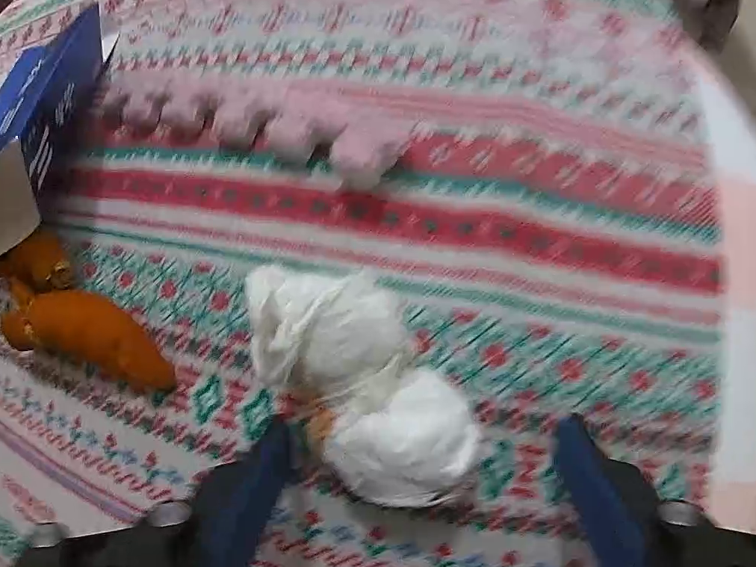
the white tissue wad near (413, 451) broader than 6 cm
(Y/N)
Answer: N
